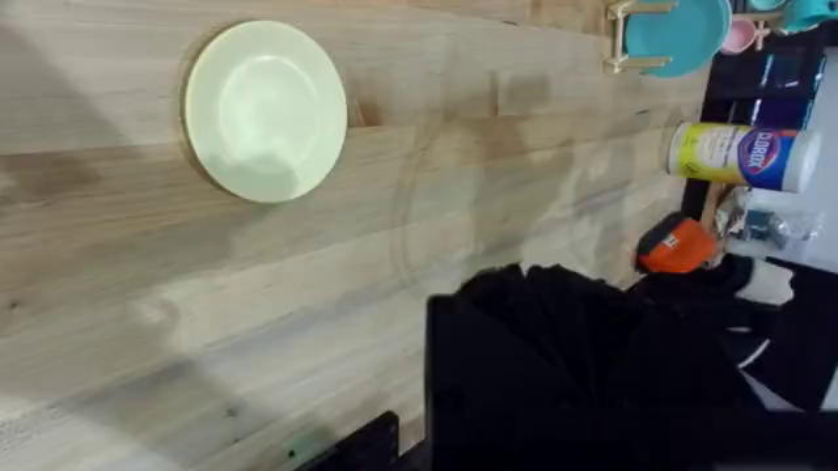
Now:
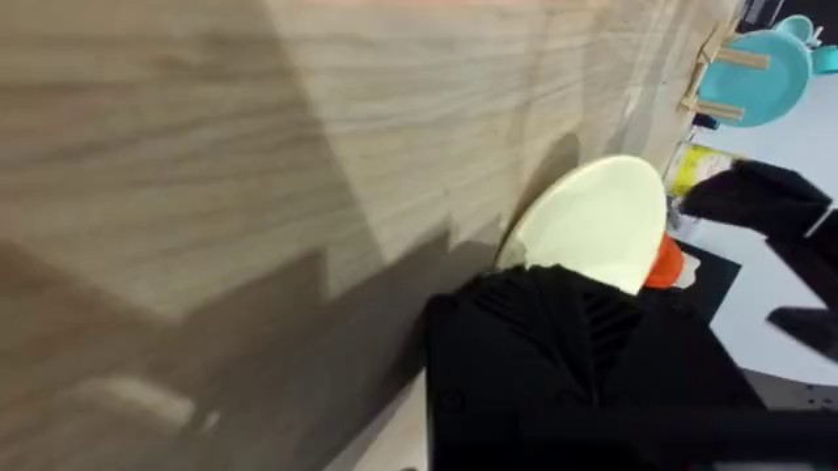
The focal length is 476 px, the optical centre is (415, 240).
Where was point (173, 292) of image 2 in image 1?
out of view
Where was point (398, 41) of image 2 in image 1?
out of view
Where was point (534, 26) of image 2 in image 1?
out of view
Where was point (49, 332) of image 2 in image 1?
out of view
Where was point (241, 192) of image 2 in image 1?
out of view
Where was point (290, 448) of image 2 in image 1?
out of view
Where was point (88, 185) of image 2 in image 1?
out of view
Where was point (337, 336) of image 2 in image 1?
out of view
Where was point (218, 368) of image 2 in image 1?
out of view
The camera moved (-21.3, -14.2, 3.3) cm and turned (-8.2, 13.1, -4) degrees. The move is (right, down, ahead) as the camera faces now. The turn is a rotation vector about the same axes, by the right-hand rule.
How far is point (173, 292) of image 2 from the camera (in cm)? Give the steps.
In image 1: out of view, so can't triangulate
Depth ≈ 6.9 cm
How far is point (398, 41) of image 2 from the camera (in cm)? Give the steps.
In image 1: out of view, so can't triangulate
Depth ≈ 9.0 cm
